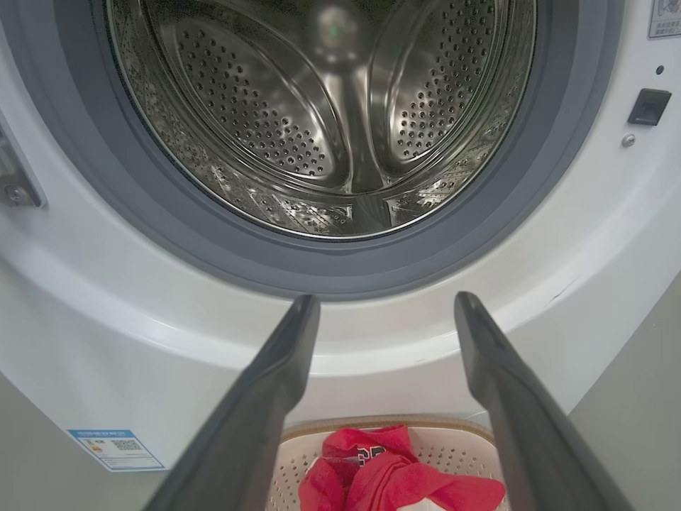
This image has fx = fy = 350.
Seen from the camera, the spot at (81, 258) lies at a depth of 26.9 cm.
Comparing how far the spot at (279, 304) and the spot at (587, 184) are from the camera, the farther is the spot at (279, 304).
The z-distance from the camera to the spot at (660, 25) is 16.2 cm.
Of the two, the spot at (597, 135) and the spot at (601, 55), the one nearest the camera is the spot at (601, 55).
